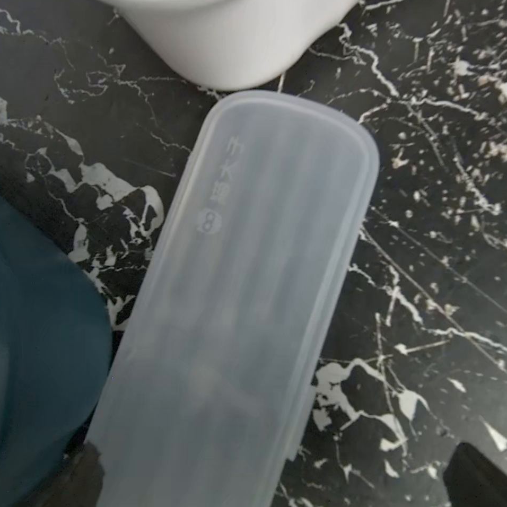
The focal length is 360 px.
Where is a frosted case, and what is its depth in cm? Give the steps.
Location: (265, 260)
Edge pixels: (129, 323), (310, 383)
Span in the image = sqrt((310 - 129)^2 + (383 - 323)^2) = 191 px
Actual span ≈ 8.0 cm
Depth = focal length * actual span / span in the image = 360 * 8.0 / 191 = 15.1 cm
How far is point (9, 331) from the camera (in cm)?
8.8
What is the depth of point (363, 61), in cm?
15.9
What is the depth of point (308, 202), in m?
0.15
